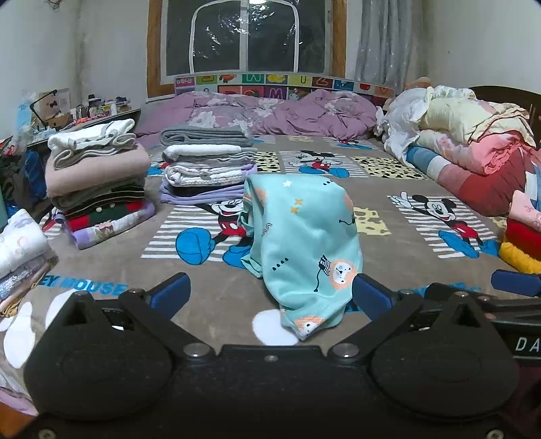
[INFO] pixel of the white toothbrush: no white toothbrush visible
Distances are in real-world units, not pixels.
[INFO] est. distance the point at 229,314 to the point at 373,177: 74.5 centimeters
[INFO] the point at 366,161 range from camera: 105.6 centimeters
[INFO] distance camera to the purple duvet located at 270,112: 151.1 centimeters
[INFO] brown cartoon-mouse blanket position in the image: 405,188
